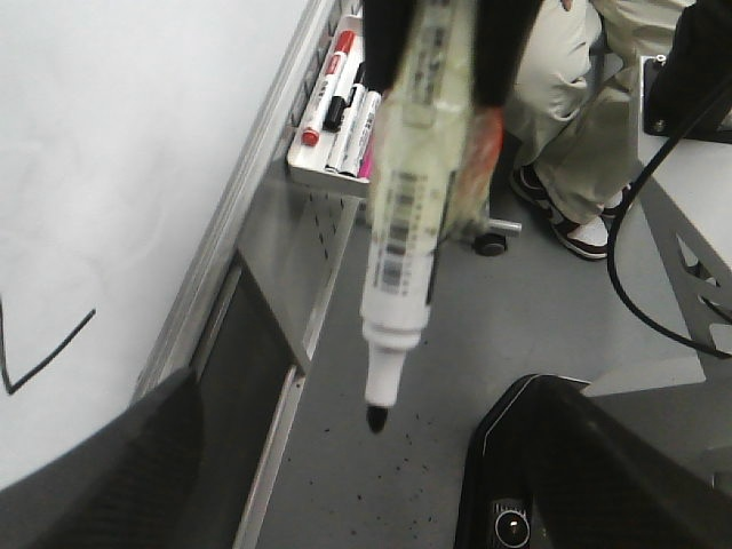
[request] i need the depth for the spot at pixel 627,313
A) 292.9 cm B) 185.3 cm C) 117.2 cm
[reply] C
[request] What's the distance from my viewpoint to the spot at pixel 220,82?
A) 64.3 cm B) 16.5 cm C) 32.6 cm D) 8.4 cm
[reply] C
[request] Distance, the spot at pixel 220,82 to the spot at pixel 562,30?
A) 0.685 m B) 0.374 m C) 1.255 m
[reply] A
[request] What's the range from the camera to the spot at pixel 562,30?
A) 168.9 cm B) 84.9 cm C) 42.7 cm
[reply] B
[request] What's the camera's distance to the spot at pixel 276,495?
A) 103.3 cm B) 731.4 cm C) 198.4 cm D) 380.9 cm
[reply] A
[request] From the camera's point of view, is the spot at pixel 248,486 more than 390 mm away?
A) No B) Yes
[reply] B
